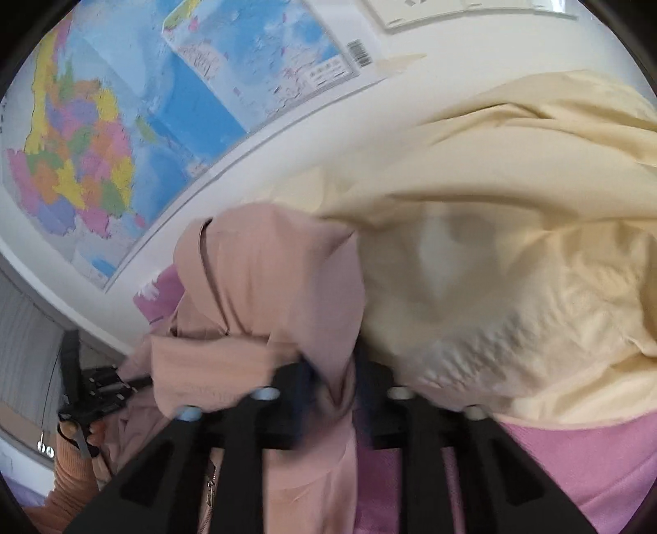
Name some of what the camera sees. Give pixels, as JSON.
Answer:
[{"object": "cream-yellow garment", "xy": [513, 254]}]

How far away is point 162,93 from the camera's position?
0.175 m

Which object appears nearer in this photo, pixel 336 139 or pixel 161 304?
pixel 336 139

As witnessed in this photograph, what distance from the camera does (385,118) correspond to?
219 mm

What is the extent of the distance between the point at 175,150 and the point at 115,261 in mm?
419

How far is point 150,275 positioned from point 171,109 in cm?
40.4

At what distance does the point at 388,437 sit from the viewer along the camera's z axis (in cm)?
6.3

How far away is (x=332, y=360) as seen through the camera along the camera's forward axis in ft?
0.324

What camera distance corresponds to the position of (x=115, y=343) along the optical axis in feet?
3.490

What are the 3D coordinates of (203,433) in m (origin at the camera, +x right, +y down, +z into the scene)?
(-0.037, 0.046, 0.058)

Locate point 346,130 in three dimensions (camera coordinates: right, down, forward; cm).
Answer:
(1.8, -15.5, 23.3)

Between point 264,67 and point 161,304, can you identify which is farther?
point 161,304

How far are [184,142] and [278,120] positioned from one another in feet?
0.378

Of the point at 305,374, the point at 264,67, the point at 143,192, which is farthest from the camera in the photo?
the point at 143,192

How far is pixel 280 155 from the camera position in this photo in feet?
0.831

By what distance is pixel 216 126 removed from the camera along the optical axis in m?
0.214

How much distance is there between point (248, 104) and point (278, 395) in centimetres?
25.4

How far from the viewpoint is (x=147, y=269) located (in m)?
0.453
